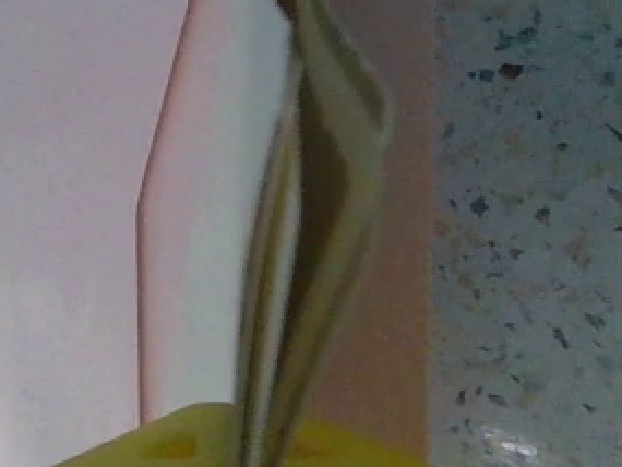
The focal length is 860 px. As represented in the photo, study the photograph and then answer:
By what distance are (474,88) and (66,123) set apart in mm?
70

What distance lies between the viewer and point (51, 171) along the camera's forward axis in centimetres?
15.1

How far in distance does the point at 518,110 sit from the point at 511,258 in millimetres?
22

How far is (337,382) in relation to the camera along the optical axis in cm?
14.5

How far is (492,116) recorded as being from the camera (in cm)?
12.2

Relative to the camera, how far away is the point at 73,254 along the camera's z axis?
0.513ft

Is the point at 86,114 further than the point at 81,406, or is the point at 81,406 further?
the point at 81,406

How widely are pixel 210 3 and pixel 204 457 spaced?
75 millimetres

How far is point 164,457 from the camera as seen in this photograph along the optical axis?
0.079m

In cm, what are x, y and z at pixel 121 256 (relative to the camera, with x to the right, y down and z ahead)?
(-3.4, 0.4, 15.2)

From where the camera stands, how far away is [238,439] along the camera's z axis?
0.081m

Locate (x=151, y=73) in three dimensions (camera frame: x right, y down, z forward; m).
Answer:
(-0.026, -0.026, 0.137)

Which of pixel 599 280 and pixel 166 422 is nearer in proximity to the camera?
pixel 166 422

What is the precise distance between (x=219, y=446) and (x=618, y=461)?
76 millimetres

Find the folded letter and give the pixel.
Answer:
(311, 166)

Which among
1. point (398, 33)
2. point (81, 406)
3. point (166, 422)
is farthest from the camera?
point (81, 406)

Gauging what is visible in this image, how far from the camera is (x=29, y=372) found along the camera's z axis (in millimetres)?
170

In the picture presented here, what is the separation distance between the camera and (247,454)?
0.256 feet
